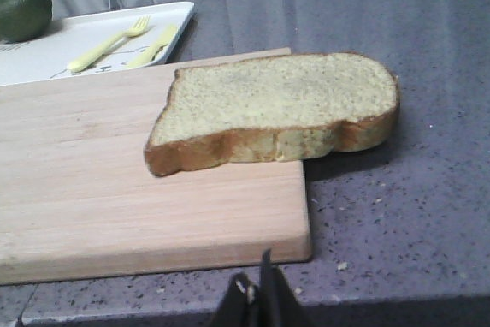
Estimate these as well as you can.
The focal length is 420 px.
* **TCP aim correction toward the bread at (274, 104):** 1.0 cm right; 3.1 cm up.
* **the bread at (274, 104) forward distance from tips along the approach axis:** 14.6 cm.
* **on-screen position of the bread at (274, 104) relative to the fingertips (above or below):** Above.
